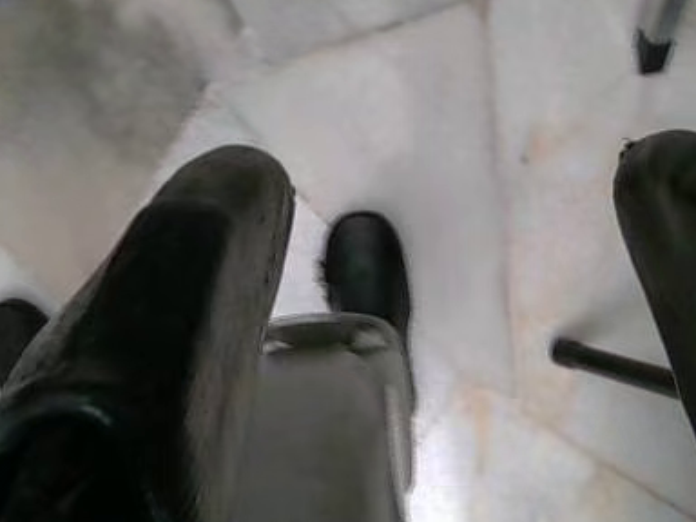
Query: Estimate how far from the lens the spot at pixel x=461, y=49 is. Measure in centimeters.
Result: 61.6 centimeters.
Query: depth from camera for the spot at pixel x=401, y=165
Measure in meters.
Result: 0.631 meters.
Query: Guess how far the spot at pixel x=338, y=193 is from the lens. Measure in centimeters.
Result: 63.5 centimeters.
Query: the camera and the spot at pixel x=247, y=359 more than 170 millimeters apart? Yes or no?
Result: No.
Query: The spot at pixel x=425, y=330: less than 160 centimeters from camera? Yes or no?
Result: Yes.
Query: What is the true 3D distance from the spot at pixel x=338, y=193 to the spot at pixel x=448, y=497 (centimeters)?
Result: 29.2 centimeters.
